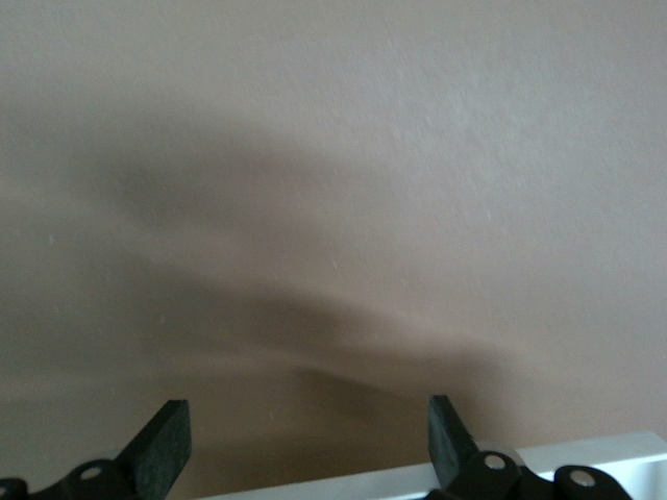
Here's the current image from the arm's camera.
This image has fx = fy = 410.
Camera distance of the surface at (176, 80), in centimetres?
17.4 centimetres
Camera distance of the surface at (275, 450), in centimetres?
22.9 centimetres
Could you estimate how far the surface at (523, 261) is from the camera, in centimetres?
20.2 centimetres
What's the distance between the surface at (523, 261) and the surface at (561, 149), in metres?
0.056 metres
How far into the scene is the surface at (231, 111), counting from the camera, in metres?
0.178 metres
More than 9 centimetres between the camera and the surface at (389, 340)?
yep
